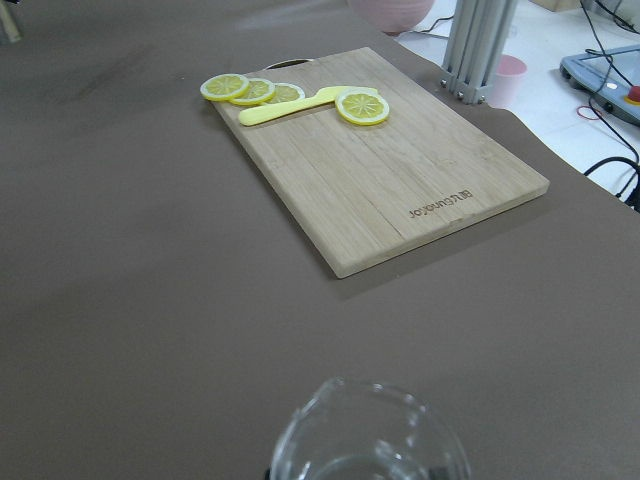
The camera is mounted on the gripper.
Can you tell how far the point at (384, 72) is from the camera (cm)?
59.0 cm.
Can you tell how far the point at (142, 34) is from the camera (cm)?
68.6 cm.
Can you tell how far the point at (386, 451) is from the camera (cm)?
27.7 cm.
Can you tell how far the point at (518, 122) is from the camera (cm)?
53.5 cm.
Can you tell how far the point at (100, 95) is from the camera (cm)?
56.3 cm.
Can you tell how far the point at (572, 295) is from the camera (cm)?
37.5 cm.
